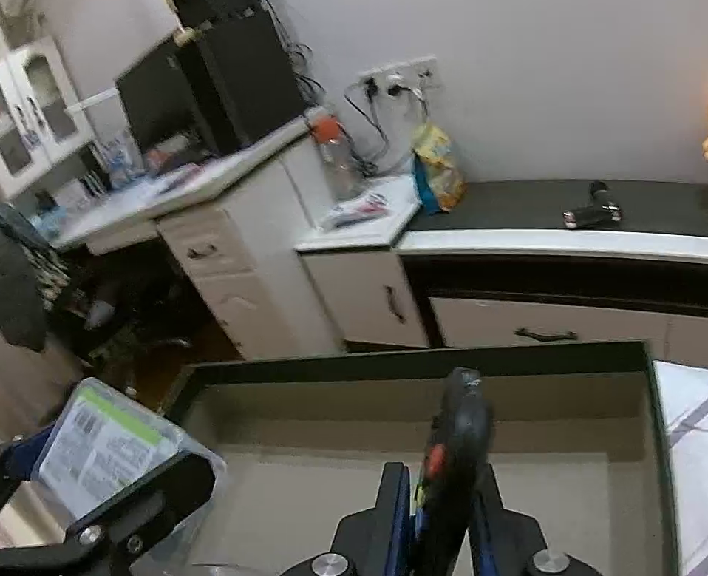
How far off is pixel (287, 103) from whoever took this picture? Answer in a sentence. The depth of pixel (287, 103) is 1.26 m.
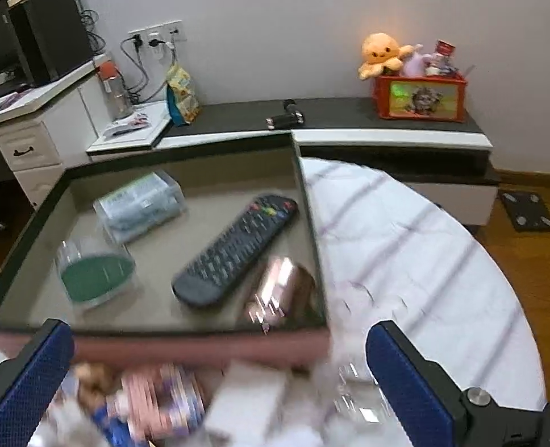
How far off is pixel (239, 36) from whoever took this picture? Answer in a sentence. The depth of pixel (239, 36) is 1.22 m.
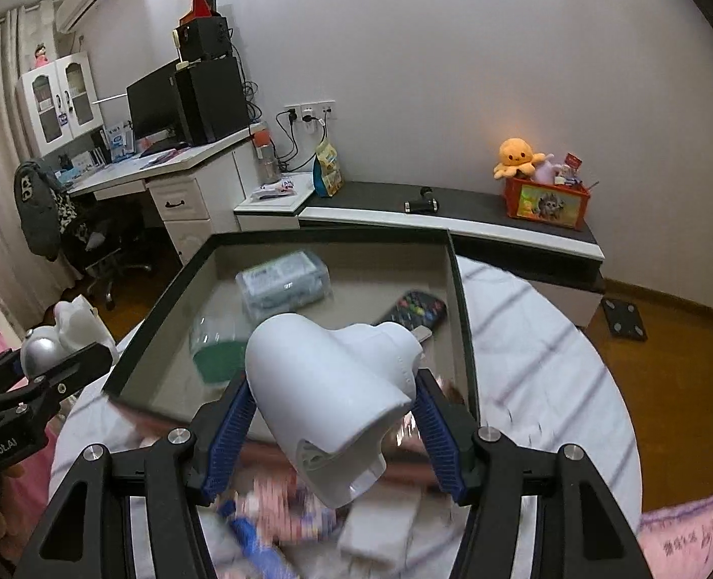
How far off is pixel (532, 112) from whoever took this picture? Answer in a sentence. The depth of pixel (532, 112) is 0.95 m.
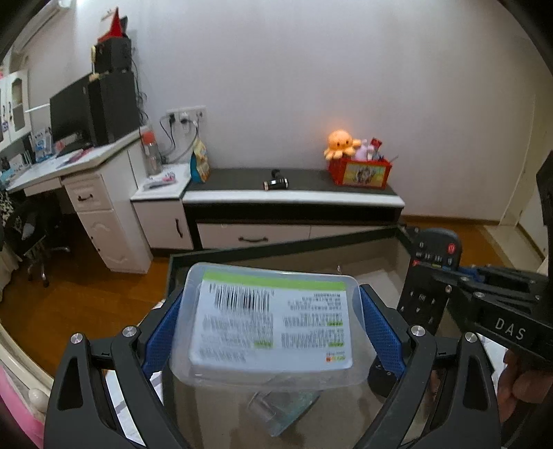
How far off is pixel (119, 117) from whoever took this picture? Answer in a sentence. The depth of pixel (119, 117) is 0.77 m.
